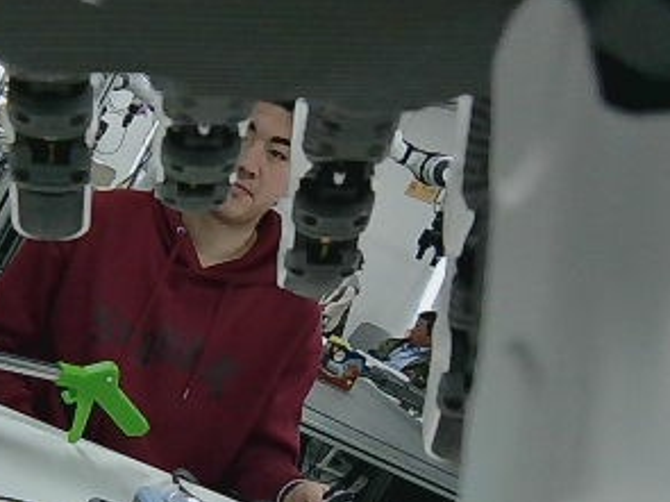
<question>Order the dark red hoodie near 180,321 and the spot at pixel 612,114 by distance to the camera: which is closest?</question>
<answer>spot at pixel 612,114</answer>
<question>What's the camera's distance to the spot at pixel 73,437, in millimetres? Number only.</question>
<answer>1257</answer>
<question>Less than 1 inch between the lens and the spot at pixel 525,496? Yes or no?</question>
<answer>No</answer>
